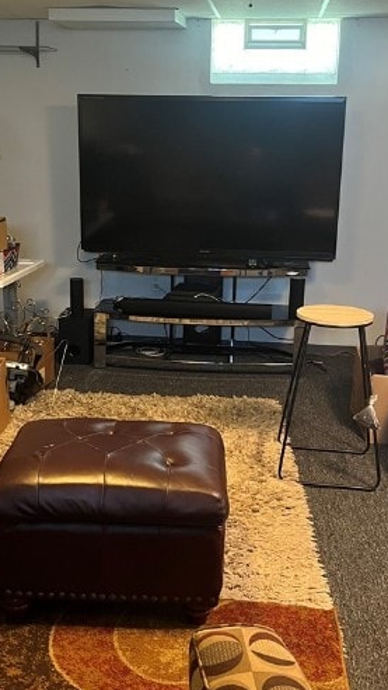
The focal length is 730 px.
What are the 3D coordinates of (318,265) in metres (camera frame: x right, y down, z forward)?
(0.81, -0.52, 4.77)

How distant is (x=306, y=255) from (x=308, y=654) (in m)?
2.72

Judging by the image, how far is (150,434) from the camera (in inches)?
95.0

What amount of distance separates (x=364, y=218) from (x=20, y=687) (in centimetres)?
357

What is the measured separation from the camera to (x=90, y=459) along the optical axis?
2.18 meters

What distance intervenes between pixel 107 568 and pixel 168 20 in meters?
3.14

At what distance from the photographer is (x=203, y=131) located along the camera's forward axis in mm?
4230

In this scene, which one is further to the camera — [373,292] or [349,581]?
[373,292]

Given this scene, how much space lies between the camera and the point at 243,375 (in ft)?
14.3

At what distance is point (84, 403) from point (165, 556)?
179 cm

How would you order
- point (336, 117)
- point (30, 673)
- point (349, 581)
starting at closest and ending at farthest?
point (30, 673) < point (349, 581) < point (336, 117)

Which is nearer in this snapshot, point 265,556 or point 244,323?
point 265,556

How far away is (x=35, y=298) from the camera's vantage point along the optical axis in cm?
493

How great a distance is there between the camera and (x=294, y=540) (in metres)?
2.61

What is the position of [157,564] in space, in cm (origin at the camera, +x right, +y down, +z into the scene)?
(-10, 62, 211)

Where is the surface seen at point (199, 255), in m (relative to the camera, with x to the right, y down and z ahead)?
(0.03, -0.54, 4.40)

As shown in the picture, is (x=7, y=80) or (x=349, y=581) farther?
(x=7, y=80)

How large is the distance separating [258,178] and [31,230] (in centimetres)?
159

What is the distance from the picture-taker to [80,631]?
2133mm

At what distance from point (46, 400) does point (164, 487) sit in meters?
1.90

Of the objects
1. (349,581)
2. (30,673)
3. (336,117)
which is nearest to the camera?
(30,673)

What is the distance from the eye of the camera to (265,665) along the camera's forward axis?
46.2 inches

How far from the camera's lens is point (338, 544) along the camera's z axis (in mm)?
2622
